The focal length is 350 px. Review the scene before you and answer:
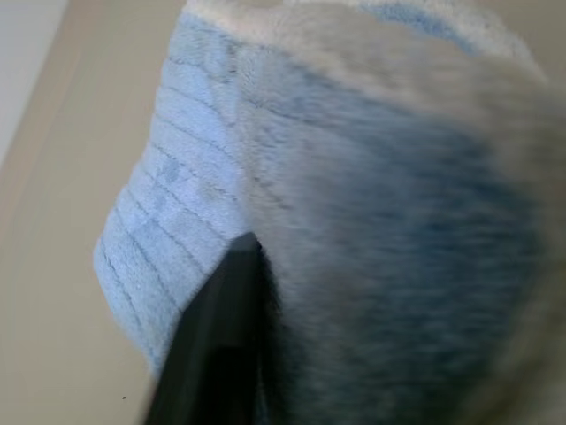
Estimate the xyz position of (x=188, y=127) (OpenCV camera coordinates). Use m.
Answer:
(-0.031, -0.030, 0.122)

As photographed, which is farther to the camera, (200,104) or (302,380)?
(200,104)

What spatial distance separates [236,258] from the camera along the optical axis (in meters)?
0.071

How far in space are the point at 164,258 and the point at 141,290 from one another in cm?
1.5

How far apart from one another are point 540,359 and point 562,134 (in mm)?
50

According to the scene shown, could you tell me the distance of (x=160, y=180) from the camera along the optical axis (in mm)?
128

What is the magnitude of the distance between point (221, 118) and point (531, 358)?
0.100 metres

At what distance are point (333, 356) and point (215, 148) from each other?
0.234 feet

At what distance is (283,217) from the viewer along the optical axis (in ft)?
0.228

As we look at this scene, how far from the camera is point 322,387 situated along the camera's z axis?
6.2 cm

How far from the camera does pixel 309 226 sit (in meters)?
0.067

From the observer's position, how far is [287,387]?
0.065 m

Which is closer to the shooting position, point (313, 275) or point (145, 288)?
point (313, 275)

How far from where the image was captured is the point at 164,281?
0.368 ft

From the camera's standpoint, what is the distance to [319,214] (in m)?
0.066

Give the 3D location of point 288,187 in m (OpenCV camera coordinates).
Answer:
(0.002, -0.005, 0.068)

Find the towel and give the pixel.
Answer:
[371,230]
